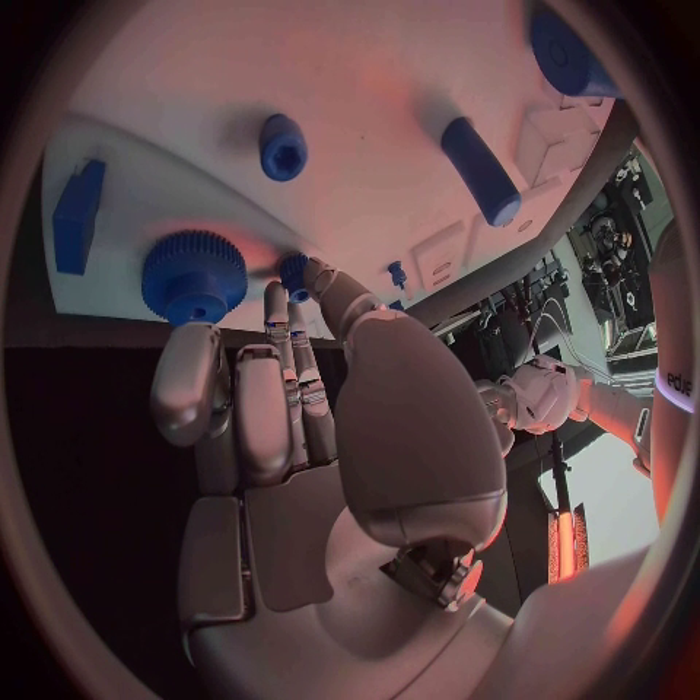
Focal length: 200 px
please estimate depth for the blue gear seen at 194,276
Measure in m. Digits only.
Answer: 0.079
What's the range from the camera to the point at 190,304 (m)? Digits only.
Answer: 0.082
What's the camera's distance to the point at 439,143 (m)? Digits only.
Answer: 0.063
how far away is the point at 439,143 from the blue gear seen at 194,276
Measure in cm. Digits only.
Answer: 12.6
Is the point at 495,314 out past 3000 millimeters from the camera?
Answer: Nope
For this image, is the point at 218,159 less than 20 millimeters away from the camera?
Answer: Nope
